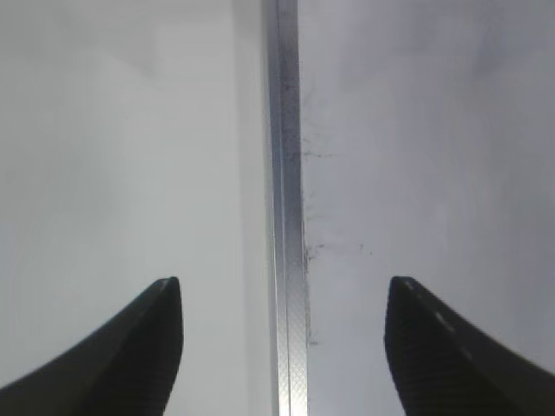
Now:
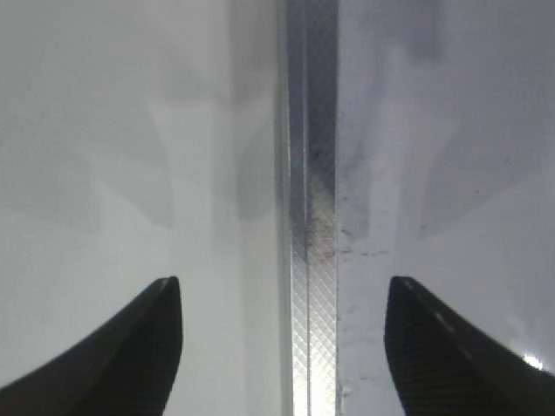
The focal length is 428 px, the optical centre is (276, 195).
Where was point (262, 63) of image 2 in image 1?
[251, 36]
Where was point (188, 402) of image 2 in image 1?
[201, 270]
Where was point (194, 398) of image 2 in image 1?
[206, 267]
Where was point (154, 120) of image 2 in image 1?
[183, 71]
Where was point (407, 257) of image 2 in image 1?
[350, 167]
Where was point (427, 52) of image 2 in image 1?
[354, 31]
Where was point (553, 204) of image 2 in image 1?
[446, 132]
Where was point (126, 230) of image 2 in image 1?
[164, 143]
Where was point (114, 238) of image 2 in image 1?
[156, 148]
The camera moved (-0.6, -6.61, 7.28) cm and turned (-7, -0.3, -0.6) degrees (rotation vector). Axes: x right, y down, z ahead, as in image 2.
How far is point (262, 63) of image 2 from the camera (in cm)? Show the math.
In image 1: (251, 36)
Lens distortion: small
Without the rotation = (251, 36) rotated by (7, 0.3, 0.6) degrees = (254, -27)
Parallax in y = -27 − 63 = -90 px
Pixels from centre = -27 − 195 = -222 px
Depth = (focal length × move down − pixels from centre × move ahead) / parallax = (428 × (-6.61) − (-222) × 7.28) / (-90) = (-2829.08 − (-1616.16)) / (-90) = -1212.92 / (-90) = 13.5 cm
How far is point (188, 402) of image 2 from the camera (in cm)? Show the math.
In image 1: (201, 270)
Lens distortion: small
Without the rotation = (201, 270) rotated by (7, 0.3, 0.6) degrees = (204, 216)
Parallax in y = 216 − 402 = -186 px
Pixels from centre = 216 − 195 = 21 px
Depth = (focal length × move down − pixels from centre × move ahead) / parallax = (428 × (-6.61) − 21 × 7.28) / (-186) = (-2829.08 − 152.88) / (-186) = -2981.96 / (-186) = 16.0 cm
